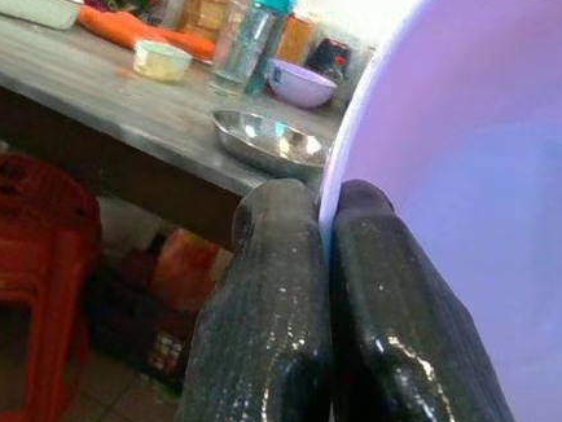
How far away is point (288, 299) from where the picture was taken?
62 mm

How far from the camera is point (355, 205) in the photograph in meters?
0.080

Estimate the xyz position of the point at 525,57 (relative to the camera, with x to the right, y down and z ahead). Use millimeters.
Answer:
(52, -33, 111)

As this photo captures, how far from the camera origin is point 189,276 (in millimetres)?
1169

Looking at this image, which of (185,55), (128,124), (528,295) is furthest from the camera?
(185,55)

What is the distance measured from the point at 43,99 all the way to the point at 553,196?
0.544 m

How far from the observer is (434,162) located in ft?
0.379

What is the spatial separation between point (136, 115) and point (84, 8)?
463 mm

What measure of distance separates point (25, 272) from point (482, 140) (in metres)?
0.822

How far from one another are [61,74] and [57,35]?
9.73 inches

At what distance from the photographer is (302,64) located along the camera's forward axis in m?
1.116

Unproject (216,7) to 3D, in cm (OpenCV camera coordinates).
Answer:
(-13.5, -42.8, 107.6)

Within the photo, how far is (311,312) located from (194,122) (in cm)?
61.5

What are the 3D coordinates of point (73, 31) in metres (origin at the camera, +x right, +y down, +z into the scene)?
(-0.356, -0.307, 0.871)

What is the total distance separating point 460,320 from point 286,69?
3.387 feet

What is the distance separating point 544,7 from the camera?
0.336 feet

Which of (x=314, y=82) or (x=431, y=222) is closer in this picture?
(x=431, y=222)

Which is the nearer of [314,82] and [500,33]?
[500,33]

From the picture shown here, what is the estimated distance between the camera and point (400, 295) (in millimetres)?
64

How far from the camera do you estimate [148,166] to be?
550mm

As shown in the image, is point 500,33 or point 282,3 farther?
point 282,3

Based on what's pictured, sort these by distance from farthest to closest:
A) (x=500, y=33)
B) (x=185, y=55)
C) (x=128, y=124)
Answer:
(x=185, y=55)
(x=128, y=124)
(x=500, y=33)

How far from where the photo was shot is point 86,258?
85.6cm
